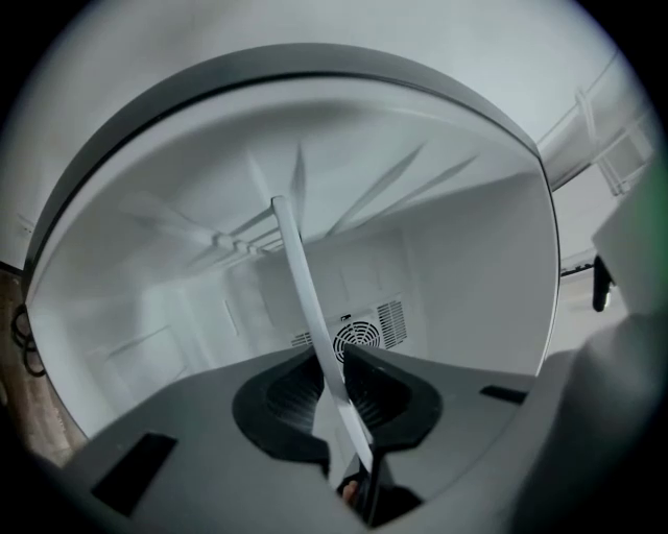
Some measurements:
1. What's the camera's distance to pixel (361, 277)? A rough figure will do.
It's 24 cm away.
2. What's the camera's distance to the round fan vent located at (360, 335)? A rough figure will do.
It's 25 cm away.
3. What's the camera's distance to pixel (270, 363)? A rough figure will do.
It's 7 cm away.
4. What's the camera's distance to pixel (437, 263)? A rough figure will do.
It's 21 cm away.
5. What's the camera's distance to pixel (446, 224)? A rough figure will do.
It's 17 cm away.
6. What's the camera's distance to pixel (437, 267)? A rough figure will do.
It's 21 cm away.
